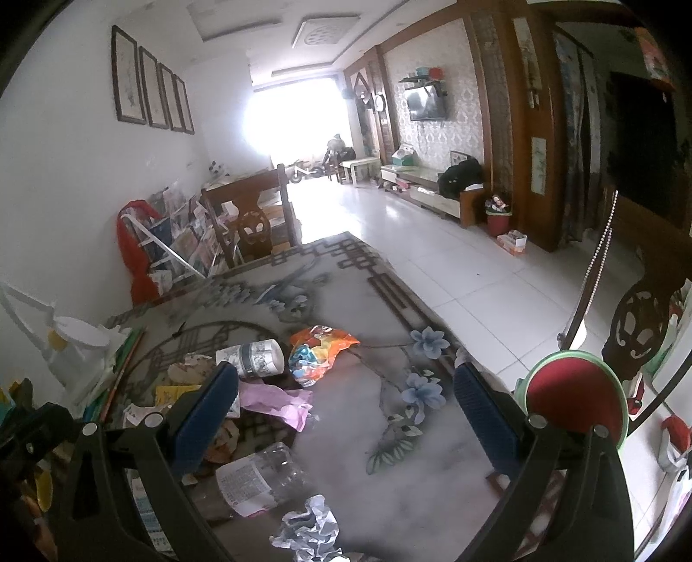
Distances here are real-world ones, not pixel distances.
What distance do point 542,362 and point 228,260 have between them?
4.336ft

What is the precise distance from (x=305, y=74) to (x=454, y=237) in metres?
4.415

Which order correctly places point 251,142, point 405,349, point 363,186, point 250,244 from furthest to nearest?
point 363,186
point 251,142
point 250,244
point 405,349

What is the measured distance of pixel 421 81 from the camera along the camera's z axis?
7.830ft

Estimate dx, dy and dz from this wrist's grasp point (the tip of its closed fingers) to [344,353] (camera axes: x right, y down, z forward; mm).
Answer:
(-4, 58, 269)

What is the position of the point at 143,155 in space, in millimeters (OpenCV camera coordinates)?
(-1262, -843, 1130)

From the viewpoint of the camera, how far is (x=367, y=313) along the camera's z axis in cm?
46.6

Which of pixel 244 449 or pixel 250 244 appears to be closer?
pixel 244 449

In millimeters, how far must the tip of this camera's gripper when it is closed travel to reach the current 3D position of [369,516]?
205

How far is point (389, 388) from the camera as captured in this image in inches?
13.02

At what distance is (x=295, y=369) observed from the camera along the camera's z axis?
327 mm

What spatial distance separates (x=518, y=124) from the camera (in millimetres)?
1539

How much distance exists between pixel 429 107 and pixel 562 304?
2646mm

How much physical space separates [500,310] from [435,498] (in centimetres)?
150.7

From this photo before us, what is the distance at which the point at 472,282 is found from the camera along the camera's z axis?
171.3 cm

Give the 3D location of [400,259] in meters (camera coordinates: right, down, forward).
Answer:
(0.439, -0.262, 2.141)

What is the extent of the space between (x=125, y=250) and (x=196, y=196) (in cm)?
101.4

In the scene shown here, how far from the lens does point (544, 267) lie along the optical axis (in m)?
1.671

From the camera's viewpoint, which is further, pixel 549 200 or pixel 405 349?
pixel 549 200

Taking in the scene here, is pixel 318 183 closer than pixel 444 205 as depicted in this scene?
No

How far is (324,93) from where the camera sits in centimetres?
422.5

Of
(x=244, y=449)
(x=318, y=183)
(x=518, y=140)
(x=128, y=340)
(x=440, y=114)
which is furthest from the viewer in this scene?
(x=318, y=183)

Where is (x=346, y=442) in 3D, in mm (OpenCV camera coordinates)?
(0, 178, 278)

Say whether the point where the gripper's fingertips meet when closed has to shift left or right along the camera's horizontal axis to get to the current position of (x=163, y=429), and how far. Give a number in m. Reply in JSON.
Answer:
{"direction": "left", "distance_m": 0.056}

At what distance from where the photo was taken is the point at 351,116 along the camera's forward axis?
4.333 metres

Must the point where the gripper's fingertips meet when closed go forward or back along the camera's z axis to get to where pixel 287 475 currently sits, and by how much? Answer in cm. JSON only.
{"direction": "forward", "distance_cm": 8.3}

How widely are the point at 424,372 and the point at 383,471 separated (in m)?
0.148
